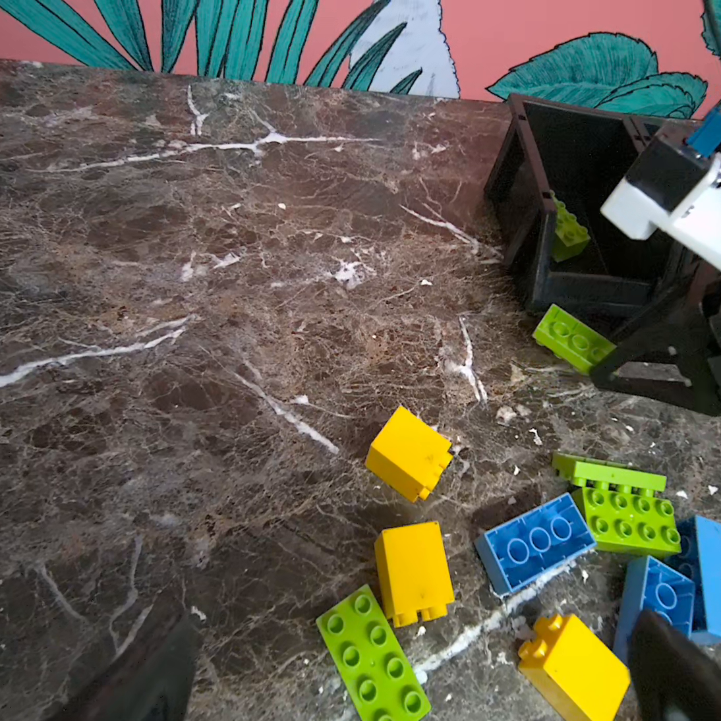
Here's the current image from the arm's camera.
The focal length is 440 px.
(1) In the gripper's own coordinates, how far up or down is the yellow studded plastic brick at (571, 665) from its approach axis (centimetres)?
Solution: 13.1 cm down
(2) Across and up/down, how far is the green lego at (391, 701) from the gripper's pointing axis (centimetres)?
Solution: 0.6 cm left; 14.1 cm down
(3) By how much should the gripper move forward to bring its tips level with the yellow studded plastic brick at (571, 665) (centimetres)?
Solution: 7.7 cm
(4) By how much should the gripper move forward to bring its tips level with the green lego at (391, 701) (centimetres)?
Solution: 6.7 cm
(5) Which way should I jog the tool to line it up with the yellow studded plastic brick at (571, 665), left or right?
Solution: Right
